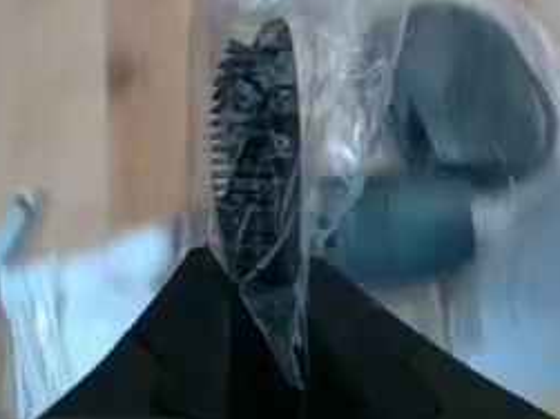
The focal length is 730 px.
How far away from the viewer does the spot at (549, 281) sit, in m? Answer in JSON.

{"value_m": 0.195}

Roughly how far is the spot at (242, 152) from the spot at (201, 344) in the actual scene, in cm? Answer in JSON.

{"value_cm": 2.5}

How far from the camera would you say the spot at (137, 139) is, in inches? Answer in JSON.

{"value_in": 12.7}

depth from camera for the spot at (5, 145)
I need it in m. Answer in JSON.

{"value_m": 0.317}

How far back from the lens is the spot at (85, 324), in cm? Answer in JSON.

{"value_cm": 26.2}

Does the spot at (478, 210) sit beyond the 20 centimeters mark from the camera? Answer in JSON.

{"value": true}

